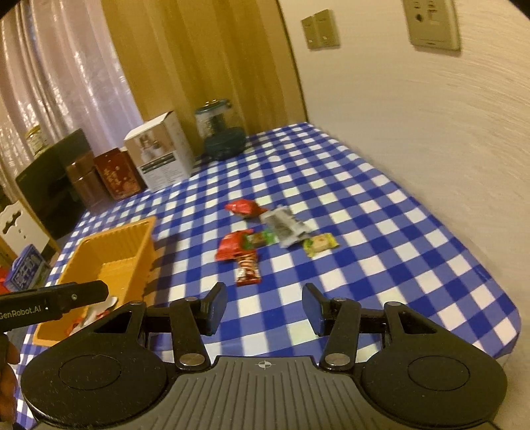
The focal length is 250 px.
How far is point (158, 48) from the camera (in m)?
0.534
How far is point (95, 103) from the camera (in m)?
1.202
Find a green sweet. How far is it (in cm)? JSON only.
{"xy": [261, 239], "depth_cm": 37.5}
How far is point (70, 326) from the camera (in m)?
0.320
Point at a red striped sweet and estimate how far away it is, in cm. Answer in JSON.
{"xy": [247, 268], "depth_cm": 33.6}
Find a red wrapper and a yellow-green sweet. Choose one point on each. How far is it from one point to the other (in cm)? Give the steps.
Red wrapper: at (231, 246), depth ≈ 36.2 cm
Yellow-green sweet: at (319, 244), depth ≈ 33.5 cm
Difference in the image plane ≈ 12.4 cm
Depth difference = 36.2 - 33.5 = 2.7 cm
Distance = √(difference in the image plane² + depth difference²) = √(12.4² + 2.7²) = 12.7 cm
